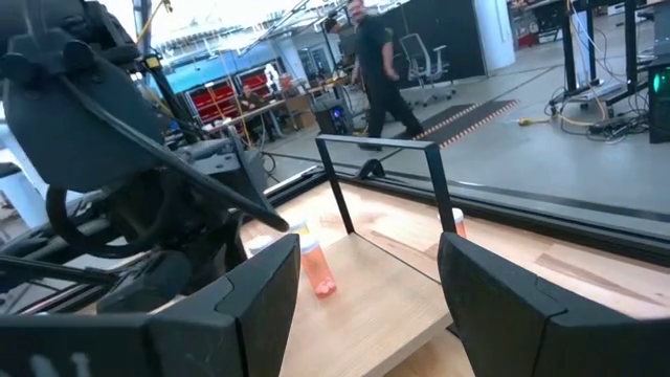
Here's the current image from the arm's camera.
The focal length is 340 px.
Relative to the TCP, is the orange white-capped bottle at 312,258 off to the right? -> No.
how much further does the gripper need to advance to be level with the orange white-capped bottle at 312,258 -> 20.8 centimeters.
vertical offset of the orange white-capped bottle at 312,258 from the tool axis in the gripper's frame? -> 13.4 centimeters down.
